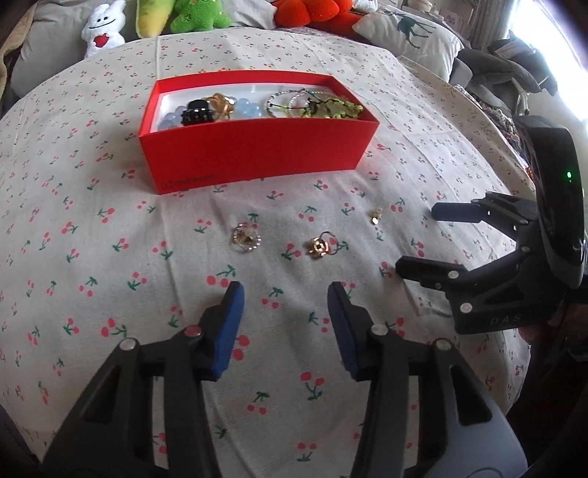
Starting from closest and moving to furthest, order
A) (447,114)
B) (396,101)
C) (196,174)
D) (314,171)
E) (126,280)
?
(126,280)
(196,174)
(314,171)
(396,101)
(447,114)

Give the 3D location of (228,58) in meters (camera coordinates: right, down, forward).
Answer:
(-0.088, -0.271, 0.269)

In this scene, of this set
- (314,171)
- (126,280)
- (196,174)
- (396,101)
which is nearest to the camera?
(126,280)

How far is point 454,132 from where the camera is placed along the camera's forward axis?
319 mm

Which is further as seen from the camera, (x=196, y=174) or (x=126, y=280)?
(x=196, y=174)

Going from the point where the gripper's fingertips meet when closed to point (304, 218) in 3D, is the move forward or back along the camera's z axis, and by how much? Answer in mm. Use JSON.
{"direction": "forward", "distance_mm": 28}

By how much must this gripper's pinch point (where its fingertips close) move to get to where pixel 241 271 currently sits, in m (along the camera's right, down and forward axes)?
(-0.025, -0.011, 0.001)

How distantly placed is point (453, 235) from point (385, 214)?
85mm

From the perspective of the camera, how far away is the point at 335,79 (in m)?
0.190

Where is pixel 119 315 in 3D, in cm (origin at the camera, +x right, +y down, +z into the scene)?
(-9.4, 4.8, 9.7)

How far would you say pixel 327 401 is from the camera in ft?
0.307

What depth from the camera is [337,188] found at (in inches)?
7.09

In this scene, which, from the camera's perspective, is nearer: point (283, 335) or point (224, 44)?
point (283, 335)

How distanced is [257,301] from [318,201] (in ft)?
0.286

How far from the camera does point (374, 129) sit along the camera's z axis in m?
0.162

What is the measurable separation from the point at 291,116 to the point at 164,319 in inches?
6.88

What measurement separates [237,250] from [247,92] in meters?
0.143

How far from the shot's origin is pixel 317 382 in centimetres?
10.1

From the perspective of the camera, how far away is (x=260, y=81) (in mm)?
181

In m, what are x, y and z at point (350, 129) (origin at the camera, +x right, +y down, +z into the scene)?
(0.050, -0.078, 0.155)

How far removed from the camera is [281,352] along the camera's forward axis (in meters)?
0.109

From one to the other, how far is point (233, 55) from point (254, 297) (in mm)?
356

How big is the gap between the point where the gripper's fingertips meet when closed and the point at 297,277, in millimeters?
12

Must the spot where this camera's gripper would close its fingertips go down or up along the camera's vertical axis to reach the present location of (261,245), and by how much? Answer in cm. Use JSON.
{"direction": "up", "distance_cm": 2.6}

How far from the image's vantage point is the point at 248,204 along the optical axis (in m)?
0.157

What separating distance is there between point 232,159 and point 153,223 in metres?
0.070

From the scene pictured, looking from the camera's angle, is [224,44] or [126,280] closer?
[126,280]
